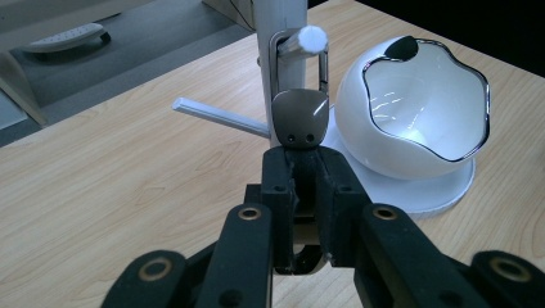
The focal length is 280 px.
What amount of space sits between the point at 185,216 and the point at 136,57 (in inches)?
57.65

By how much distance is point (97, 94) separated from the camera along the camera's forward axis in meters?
1.288

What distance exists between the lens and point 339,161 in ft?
0.317

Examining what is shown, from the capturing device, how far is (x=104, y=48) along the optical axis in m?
1.528

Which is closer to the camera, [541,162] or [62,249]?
[62,249]

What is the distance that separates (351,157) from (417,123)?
83 mm

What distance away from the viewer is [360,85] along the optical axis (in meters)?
0.229

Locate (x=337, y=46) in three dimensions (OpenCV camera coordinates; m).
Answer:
(0.105, -0.175, 0.451)

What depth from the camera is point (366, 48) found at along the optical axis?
17.56 inches

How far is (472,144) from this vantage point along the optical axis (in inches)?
9.23

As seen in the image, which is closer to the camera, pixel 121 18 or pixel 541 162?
pixel 541 162

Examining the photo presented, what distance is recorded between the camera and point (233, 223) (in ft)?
0.228

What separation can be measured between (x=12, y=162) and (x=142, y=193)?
6.86 inches

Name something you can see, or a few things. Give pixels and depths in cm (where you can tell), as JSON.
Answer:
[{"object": "key ring", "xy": [298, 96]}, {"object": "carabiner", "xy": [300, 121], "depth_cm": 10.0}]

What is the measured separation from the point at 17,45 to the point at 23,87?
0.996 ft

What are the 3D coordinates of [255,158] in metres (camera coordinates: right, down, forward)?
(-0.020, 0.005, 0.314)

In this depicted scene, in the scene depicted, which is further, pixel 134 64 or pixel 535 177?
pixel 134 64

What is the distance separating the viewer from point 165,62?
4.670 feet
